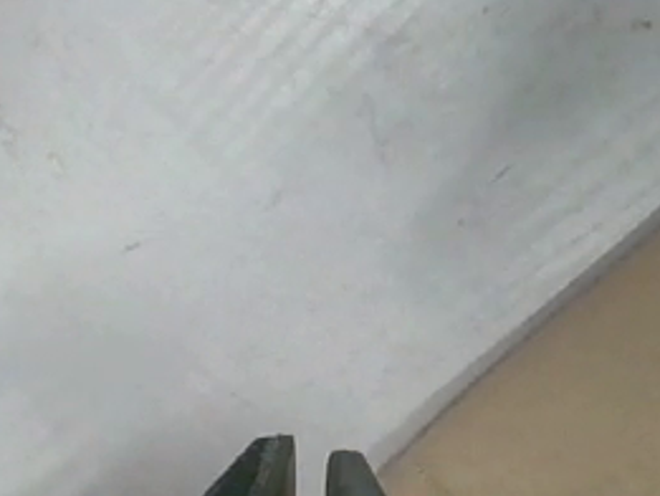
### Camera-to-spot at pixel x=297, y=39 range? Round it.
About 8in

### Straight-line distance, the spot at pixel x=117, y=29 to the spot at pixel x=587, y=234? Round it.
About 4in

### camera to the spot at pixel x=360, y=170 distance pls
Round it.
About 8in

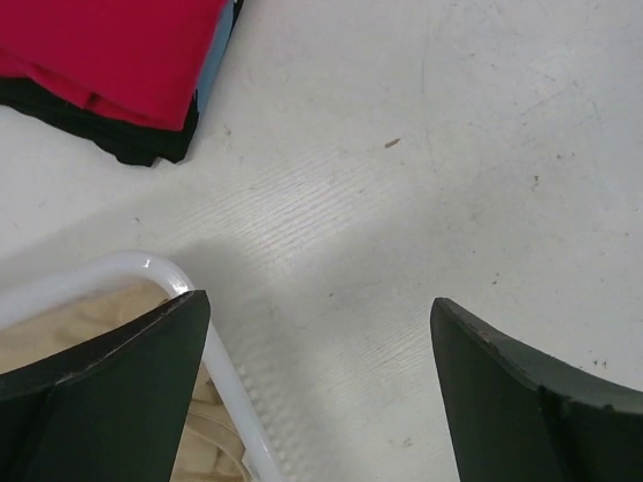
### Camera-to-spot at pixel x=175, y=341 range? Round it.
About 5in

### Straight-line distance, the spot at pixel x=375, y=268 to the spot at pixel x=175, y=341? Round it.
About 9in

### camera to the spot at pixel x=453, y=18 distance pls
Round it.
About 13in

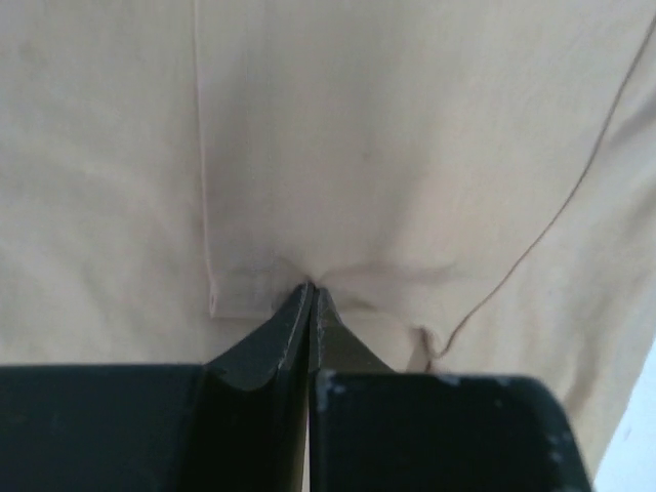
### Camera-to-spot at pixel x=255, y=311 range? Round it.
About 6in

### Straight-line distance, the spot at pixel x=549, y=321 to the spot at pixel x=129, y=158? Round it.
About 7in

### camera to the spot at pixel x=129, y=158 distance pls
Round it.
About 5in

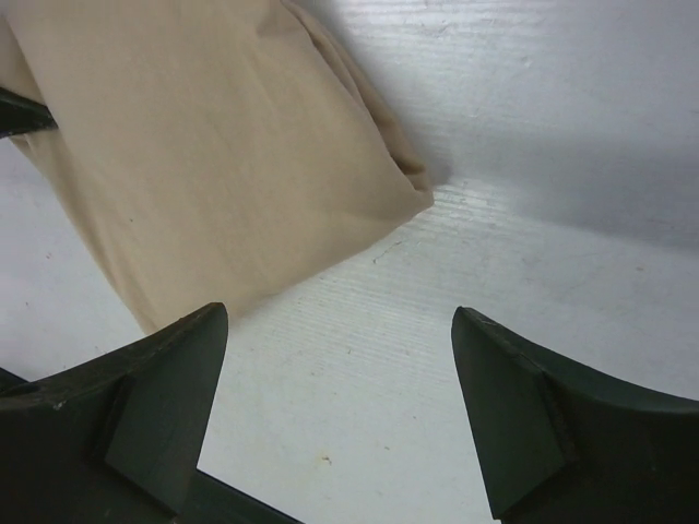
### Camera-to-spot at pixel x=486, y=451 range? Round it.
About 4in

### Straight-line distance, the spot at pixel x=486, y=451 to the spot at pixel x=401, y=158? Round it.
About 5in

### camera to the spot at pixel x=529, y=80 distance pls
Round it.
About 6in

